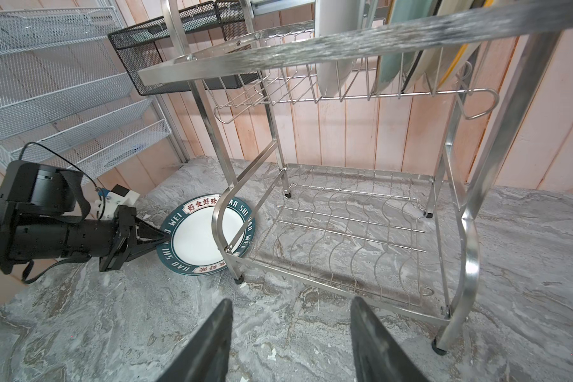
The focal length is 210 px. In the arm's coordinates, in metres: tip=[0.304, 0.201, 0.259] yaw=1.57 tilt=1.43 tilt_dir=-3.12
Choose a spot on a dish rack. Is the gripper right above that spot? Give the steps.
Dish rack: pixel (366, 247)
Spot straight below the gripper: below the picture
Error right in the picture ≈ 0.094 m
Error up in the picture ≈ 0.226 m
Picture right, in the arm's axes = (cos(yaw), sin(yaw)) = (cos(1.57), sin(1.57)) = (0.001, 1.000)
Picture up, in the arm's axes = (-sin(yaw), cos(yaw)) = (-1.000, 0.001)
Move = error right × picture right + error up × picture up = 0.094 × (0.001, 1.000) + 0.226 × (-1.000, 0.001) = (-0.226, 0.094) m
Goal = tip + move = (0.304, 0.201) + (-0.226, 0.094) = (0.078, 0.295) m
Length of the move = √((-0.226)² + 0.094²) = 0.245 m
Lined up (within 0.02 m)? 0.245 ≥ 0.02, so no
